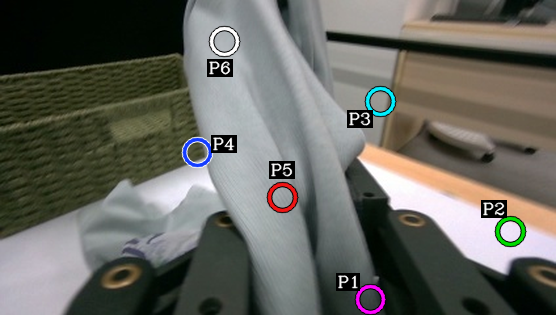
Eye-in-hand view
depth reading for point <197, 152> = 45.9 centimeters
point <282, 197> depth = 7.3 centimeters
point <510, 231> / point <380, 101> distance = 120.4 centimeters
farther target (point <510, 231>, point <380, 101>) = point <380, 101>
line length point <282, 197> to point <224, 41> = 5.5 centimeters
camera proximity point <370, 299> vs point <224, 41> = point <370, 299>
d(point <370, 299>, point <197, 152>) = 42.0 centimeters
